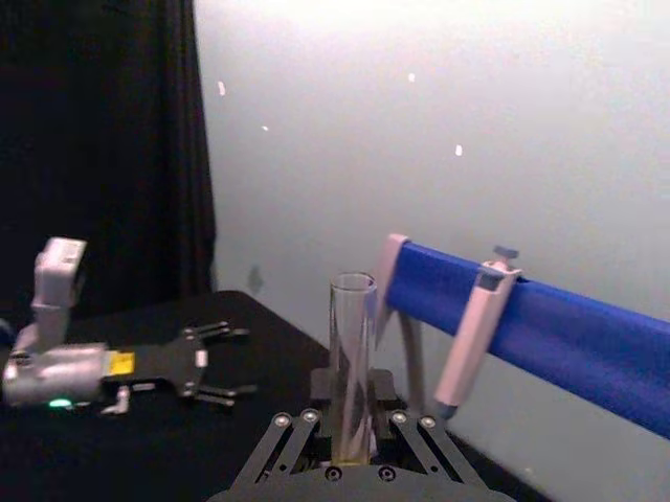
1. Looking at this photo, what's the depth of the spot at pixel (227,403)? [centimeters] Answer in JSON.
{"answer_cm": 40.7}
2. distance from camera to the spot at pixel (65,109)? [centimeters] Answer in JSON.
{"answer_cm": 83.6}
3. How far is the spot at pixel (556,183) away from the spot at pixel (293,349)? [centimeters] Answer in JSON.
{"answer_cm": 50.0}
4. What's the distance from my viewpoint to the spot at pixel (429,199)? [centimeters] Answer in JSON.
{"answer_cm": 52.4}
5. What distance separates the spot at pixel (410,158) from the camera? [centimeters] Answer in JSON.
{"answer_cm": 53.6}
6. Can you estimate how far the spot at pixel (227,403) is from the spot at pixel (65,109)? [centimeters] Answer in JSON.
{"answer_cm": 75.9}
